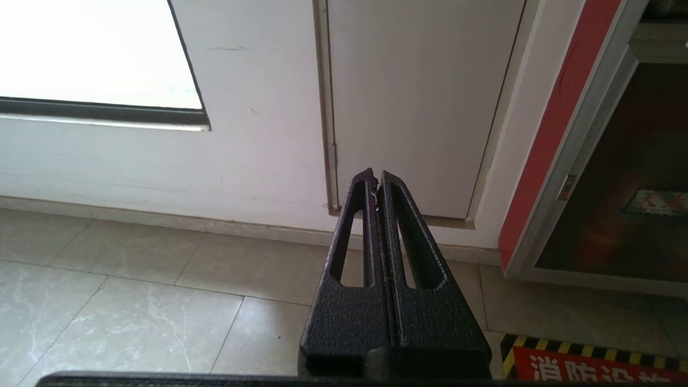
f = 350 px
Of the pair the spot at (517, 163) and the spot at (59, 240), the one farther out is the spot at (59, 240).
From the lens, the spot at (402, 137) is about 116.5 cm away.
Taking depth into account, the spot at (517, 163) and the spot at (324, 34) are 70.6 cm apart.
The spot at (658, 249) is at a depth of 99.8 cm.
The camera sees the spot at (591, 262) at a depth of 107.7 cm.
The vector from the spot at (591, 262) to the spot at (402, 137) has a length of 70.3 cm.
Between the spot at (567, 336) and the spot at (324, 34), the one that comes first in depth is the spot at (324, 34).
